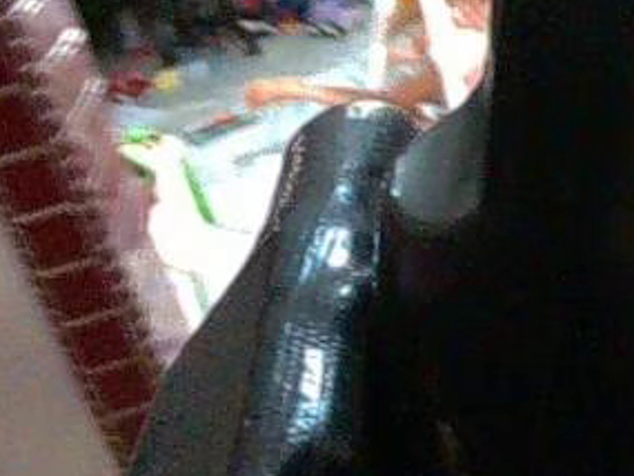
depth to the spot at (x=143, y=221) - 87 cm
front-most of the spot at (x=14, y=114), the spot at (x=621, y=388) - The spot at (x=621, y=388)
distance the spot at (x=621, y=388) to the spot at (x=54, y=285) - 73 cm
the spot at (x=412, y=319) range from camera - 6 cm
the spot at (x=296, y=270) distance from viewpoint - 7 cm
